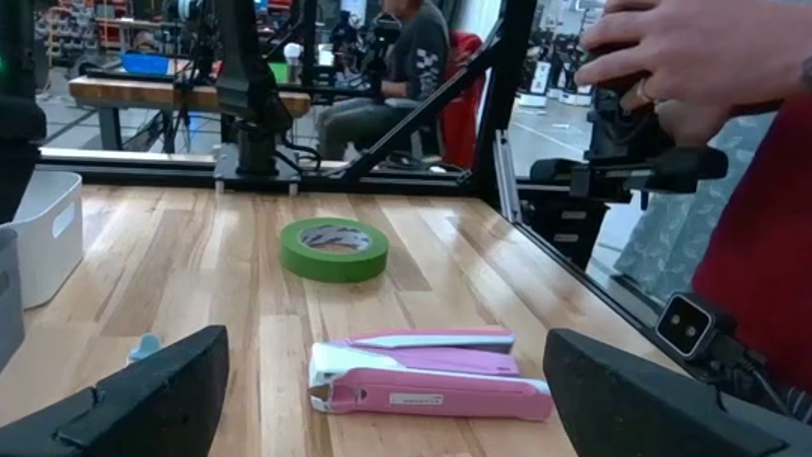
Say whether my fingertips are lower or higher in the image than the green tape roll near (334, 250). lower
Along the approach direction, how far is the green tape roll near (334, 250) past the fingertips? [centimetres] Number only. 42.8
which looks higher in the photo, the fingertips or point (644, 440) the fingertips
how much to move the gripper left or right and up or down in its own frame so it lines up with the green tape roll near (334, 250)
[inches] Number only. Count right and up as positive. [-1.1, -4.1]
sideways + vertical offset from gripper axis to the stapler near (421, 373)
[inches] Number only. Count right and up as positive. [1.5, -4.8]
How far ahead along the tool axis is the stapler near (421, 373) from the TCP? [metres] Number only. 0.193
